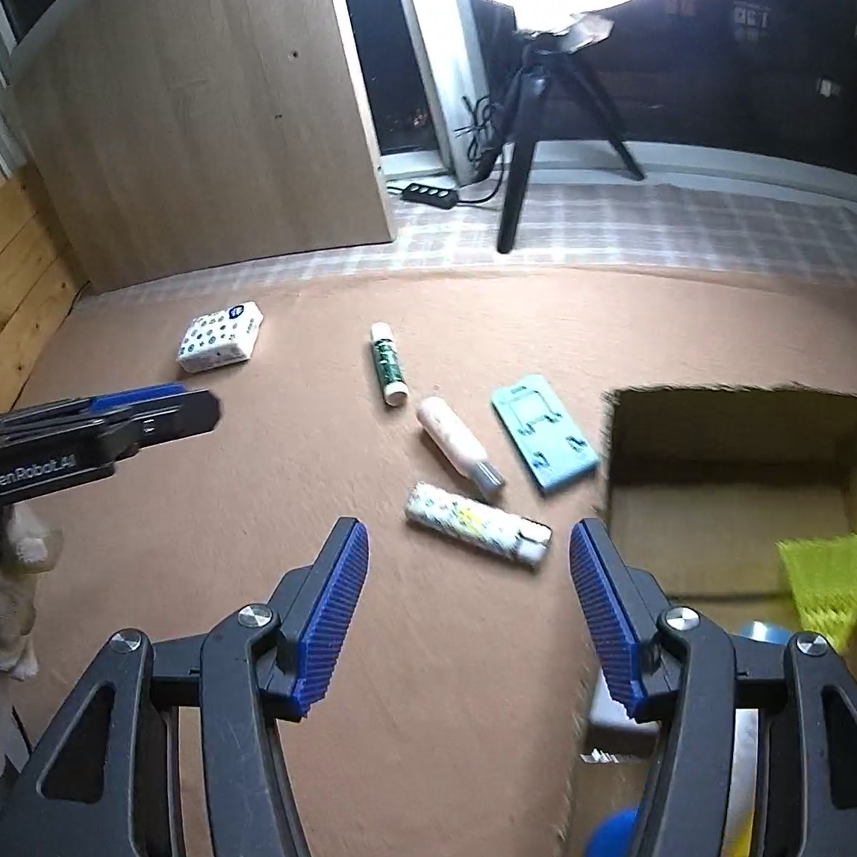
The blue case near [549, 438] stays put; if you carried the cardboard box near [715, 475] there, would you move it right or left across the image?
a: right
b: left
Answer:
b: left
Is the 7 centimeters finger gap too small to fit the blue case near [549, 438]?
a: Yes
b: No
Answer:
b: No
